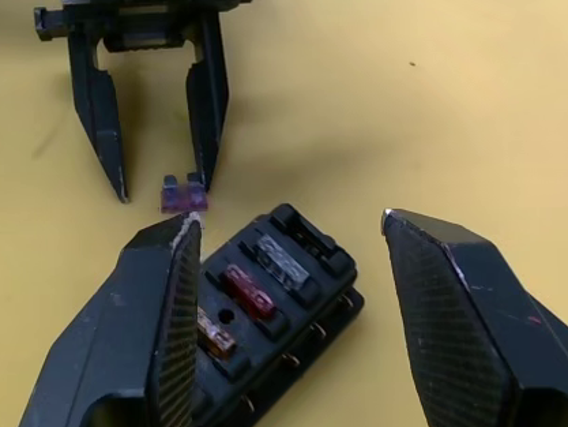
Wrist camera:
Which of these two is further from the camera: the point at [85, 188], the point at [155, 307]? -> point at [85, 188]
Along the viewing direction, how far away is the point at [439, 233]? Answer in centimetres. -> 8.4
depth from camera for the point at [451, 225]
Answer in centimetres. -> 8.9
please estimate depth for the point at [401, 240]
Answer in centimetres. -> 9.6
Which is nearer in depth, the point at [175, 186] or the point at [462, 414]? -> point at [462, 414]
